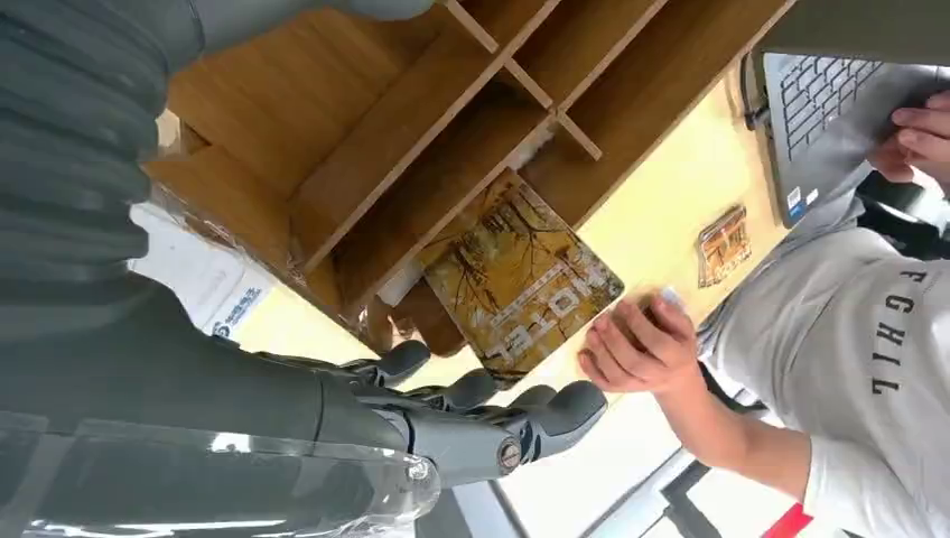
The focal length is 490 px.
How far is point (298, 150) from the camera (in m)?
0.23
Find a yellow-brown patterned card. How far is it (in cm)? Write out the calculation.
Position in the image: (522, 283)
Edge pixels: (460, 328), (568, 227)
Apparent size = √((568 - 460)² + (328 - 227)²) = 148 px
Physical size ≈ 5.8 cm
Distance = focal length · physical size / apparent size = 490 · 5.8 / 148 = 19.2 cm
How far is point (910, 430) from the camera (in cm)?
64.4
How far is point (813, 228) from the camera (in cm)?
86.0
